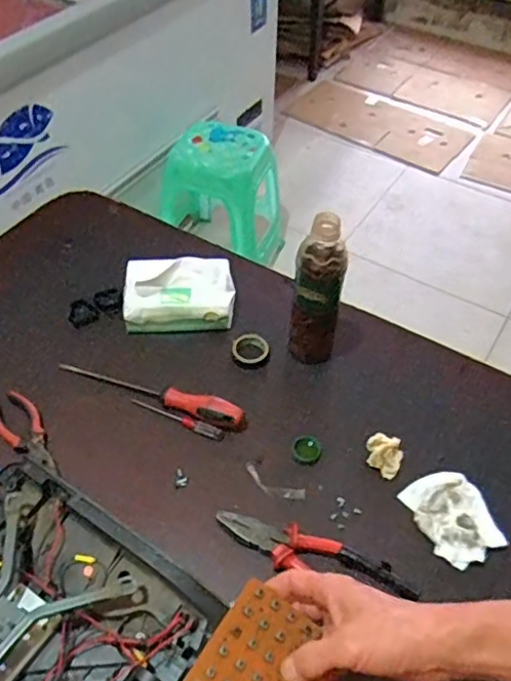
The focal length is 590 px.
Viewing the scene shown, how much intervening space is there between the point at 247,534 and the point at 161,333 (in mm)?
309

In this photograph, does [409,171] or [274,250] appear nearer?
[274,250]

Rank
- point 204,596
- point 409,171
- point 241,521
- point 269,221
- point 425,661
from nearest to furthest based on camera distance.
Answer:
point 425,661, point 204,596, point 241,521, point 269,221, point 409,171

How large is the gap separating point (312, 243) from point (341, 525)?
0.311 m

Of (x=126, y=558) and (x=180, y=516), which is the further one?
(x=180, y=516)

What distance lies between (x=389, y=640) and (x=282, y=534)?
21.5 centimetres

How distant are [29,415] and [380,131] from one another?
2139 mm

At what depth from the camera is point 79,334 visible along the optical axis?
2.642ft

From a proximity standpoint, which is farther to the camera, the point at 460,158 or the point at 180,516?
the point at 460,158

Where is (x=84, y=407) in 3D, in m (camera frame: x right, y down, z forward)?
(-0.212, 0.083, 0.734)

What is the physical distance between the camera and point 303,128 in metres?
2.424

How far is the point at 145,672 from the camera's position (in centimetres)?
50.2

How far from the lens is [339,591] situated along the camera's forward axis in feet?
1.481

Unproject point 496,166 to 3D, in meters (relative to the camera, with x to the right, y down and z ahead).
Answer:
(0.965, -0.697, 2.397)

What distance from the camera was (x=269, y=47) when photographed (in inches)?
83.35

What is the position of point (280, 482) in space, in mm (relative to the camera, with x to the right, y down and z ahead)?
(28, 160, 667)

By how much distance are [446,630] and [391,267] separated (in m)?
1.609

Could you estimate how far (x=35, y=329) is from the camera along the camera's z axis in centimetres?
81.0

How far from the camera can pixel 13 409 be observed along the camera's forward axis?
0.721 metres

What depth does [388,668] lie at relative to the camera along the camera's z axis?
407 mm

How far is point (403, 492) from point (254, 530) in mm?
176

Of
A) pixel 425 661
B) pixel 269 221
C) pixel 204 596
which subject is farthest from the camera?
pixel 269 221

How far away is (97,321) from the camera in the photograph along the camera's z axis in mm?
819
